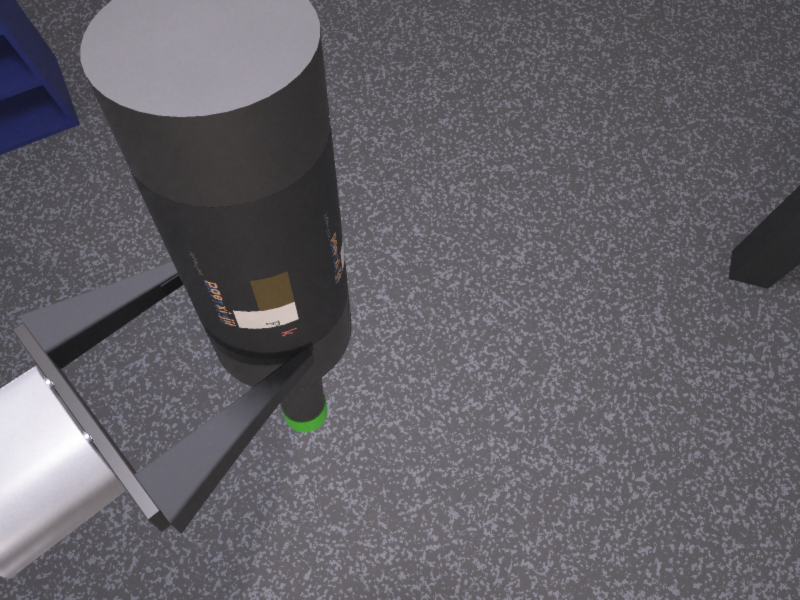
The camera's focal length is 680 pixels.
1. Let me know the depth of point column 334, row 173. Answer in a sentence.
Point column 334, row 173 lies at roughly 27.0 cm from the camera.
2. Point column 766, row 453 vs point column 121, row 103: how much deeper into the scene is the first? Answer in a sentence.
The difference in camera distance, point column 766, row 453 minus point column 121, row 103, is 105.6 cm.
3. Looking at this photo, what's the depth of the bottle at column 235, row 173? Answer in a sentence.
The estimated depth of the bottle at column 235, row 173 from the camera is 22.0 cm.
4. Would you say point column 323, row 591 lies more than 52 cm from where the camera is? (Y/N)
Y
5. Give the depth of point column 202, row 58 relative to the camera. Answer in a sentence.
The image puts point column 202, row 58 at a depth of 21.2 cm.
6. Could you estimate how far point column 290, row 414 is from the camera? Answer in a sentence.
From where the picture was taken, point column 290, row 414 is about 44.2 cm away.
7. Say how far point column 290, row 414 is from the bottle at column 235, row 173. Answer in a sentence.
Point column 290, row 414 and the bottle at column 235, row 173 are 25.1 cm apart.
